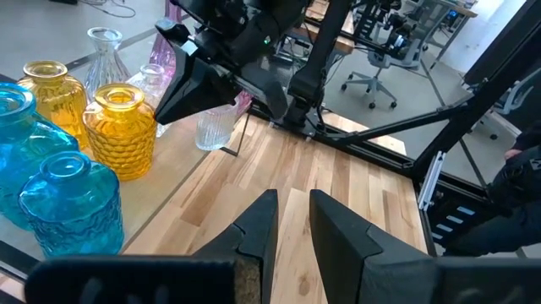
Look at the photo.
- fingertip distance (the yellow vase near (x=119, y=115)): 0.232 metres
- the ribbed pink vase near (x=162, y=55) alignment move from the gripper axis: left by 0.194 metres, up by 0.056 metres
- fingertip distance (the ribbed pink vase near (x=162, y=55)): 0.435 metres
